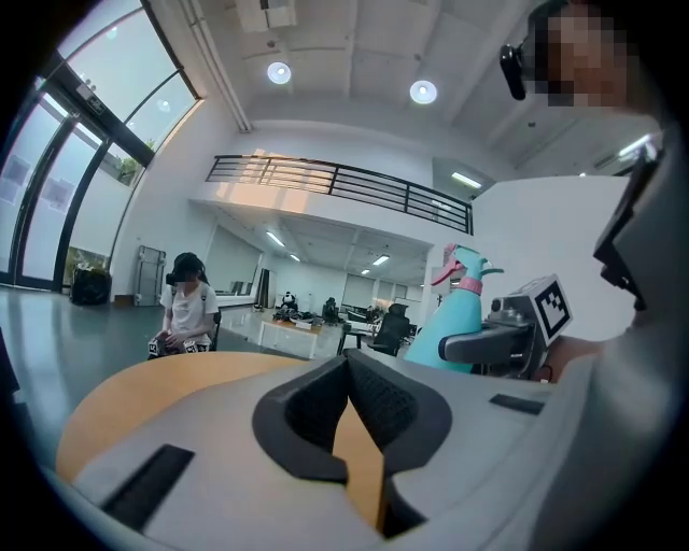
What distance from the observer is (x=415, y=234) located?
267.8 centimetres

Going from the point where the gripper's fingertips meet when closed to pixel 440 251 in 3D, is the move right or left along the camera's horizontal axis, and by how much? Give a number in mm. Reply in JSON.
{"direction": "right", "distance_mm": 1676}

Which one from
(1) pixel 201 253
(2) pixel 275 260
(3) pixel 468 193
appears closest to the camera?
(1) pixel 201 253

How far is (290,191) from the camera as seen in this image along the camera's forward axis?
8.638 feet

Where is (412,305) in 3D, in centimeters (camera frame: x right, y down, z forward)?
(244.8, 117.2, 575.7)

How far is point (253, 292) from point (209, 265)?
312.2 cm

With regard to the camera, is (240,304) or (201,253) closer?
(201,253)

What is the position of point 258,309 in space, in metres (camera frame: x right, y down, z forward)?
(-3.640, 1.476, 6.153)

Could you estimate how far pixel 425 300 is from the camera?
2.638m

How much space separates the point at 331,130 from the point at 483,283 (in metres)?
4.590

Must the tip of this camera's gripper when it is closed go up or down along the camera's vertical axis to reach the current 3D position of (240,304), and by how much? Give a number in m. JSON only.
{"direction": "down", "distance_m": 1.177}

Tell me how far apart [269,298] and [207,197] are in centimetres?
517.6

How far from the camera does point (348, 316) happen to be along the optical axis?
22.149 ft

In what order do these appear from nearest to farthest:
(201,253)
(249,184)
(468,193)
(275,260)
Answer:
(249,184) < (201,253) < (468,193) < (275,260)

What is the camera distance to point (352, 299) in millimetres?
6756

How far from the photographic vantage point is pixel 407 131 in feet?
9.864

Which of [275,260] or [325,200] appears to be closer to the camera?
[325,200]

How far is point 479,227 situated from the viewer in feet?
8.756

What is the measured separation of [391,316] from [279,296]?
6.049m

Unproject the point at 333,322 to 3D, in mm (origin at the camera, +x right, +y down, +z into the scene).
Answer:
(-587, 2055, 6677)

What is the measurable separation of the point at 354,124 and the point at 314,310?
654.3 cm

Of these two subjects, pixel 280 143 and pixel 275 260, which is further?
pixel 275 260

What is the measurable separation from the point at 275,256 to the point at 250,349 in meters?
5.507

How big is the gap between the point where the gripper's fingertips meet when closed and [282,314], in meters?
2.873

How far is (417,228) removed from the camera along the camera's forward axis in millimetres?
2692

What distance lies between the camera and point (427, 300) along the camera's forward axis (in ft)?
8.431

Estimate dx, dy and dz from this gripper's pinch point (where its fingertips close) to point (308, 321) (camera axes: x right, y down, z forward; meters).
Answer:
(-0.673, 0.766, 2.583)
